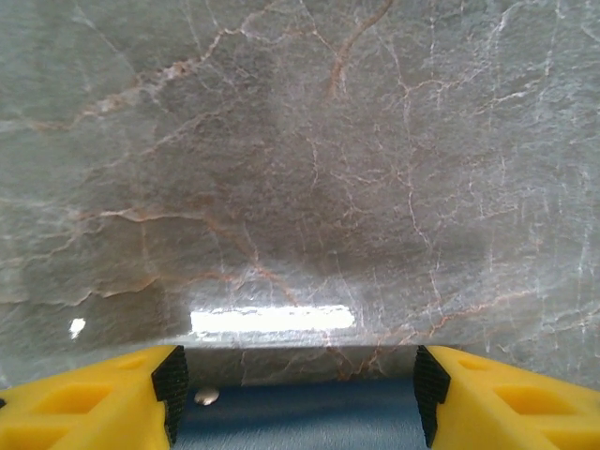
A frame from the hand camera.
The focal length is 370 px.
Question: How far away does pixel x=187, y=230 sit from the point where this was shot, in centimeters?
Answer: 9.4 centimeters

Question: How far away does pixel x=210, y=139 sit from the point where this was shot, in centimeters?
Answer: 8.8 centimeters

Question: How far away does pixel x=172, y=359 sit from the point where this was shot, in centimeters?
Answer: 8.4 centimeters

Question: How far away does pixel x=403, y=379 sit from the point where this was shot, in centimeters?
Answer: 12.7 centimeters

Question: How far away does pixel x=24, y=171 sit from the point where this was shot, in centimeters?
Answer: 8.2 centimeters

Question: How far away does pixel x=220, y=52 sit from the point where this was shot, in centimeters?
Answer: 8.3 centimeters

